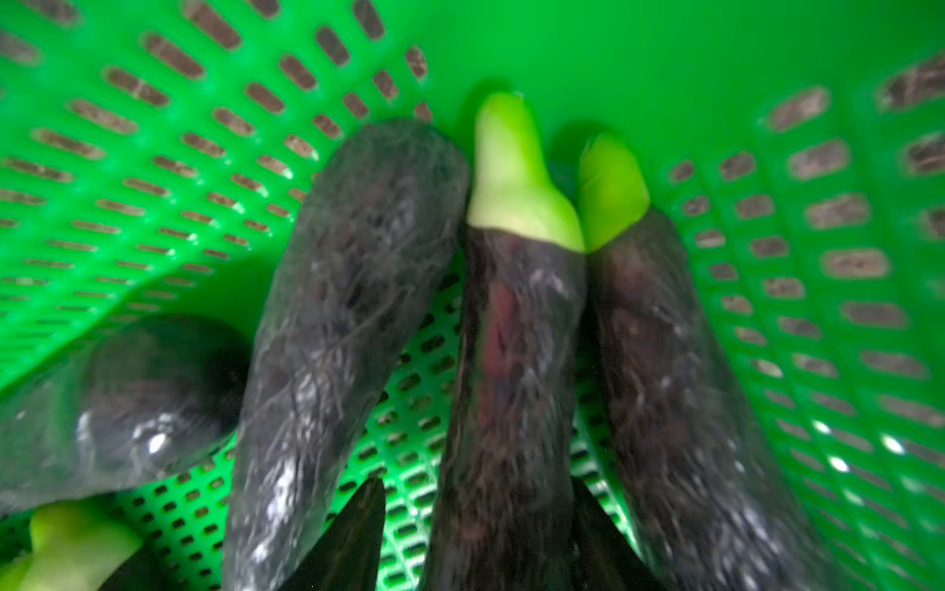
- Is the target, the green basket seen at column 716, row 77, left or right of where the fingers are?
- right
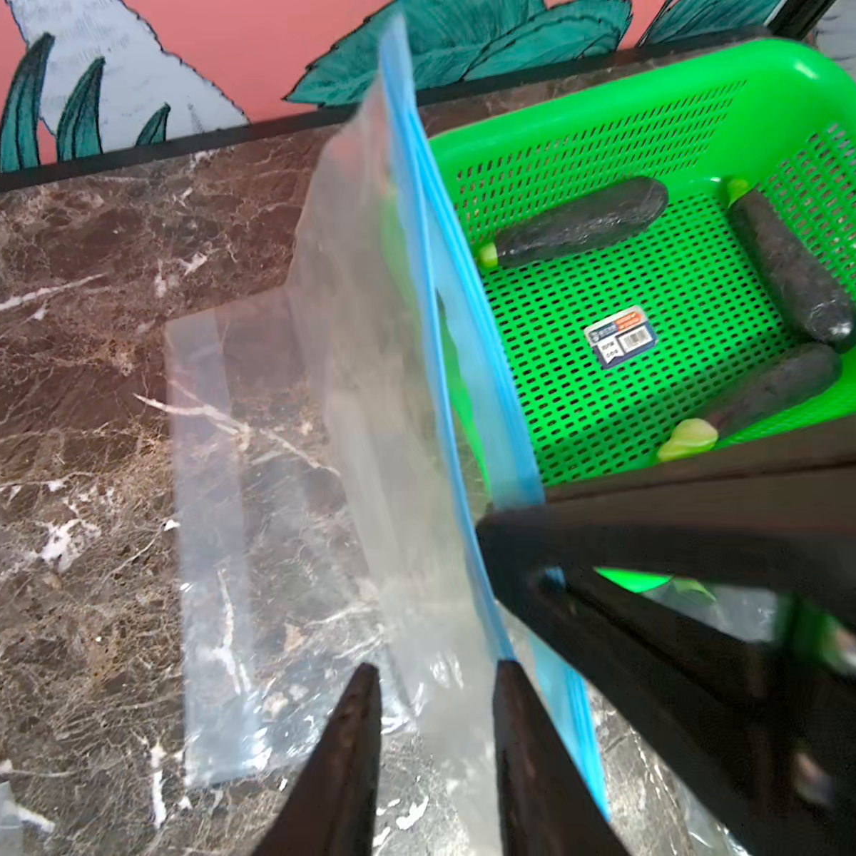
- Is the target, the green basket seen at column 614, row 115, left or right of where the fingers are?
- right
